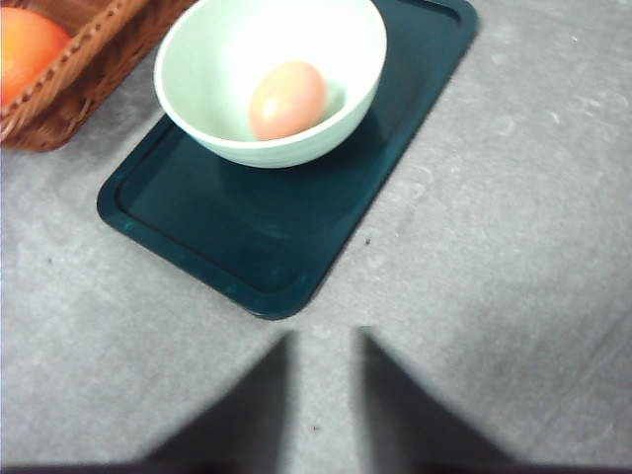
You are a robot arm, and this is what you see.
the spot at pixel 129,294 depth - 27.4 cm
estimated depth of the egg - 26.1 cm
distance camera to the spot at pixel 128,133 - 32.7 cm
